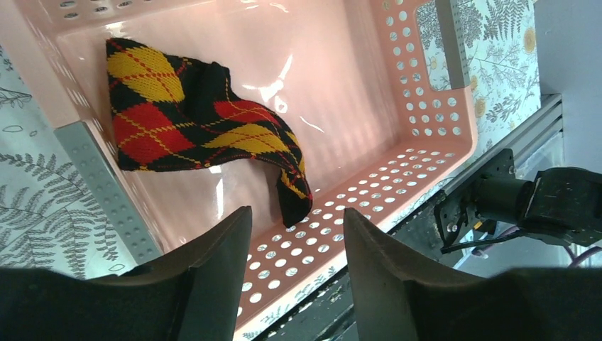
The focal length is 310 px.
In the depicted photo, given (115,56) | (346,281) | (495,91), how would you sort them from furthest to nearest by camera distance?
1. (495,91)
2. (346,281)
3. (115,56)

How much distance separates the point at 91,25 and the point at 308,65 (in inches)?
6.52

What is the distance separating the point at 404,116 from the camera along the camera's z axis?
0.341m

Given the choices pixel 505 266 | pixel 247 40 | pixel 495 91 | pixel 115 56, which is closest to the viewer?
pixel 115 56

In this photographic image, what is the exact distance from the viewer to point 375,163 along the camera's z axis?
33.3 centimetres

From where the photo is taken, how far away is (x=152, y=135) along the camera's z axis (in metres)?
0.172

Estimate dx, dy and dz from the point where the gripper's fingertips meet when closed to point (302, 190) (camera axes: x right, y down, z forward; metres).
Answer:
(0.002, -0.006, 0.079)

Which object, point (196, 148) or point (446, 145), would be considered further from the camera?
point (446, 145)

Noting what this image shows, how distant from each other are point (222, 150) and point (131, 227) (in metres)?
0.067

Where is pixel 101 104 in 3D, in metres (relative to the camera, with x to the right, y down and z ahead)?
(-0.133, -0.046, 0.199)

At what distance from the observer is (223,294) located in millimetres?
105

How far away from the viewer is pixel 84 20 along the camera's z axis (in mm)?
180

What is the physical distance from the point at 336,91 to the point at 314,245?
0.153m

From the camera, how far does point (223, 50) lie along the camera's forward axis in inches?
9.37

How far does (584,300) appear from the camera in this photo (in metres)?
0.032

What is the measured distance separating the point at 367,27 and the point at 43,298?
336 mm

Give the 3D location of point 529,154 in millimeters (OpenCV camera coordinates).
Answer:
(404, -34, 537)

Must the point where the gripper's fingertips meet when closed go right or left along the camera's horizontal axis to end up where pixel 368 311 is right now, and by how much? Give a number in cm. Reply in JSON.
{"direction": "right", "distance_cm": 2.5}

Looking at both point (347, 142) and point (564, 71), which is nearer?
point (347, 142)

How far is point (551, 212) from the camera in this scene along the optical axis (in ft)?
1.124

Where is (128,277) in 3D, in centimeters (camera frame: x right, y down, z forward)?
(-3.8, 2.3, 6.6)

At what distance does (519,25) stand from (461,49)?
317 mm

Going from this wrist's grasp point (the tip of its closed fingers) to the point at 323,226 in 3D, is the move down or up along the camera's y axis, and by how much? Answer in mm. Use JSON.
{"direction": "down", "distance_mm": 25}

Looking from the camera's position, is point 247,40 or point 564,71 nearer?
point 247,40

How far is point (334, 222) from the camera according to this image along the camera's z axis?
10.04 inches

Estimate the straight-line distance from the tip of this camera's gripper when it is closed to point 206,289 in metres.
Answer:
0.070

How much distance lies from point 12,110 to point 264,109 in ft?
0.508
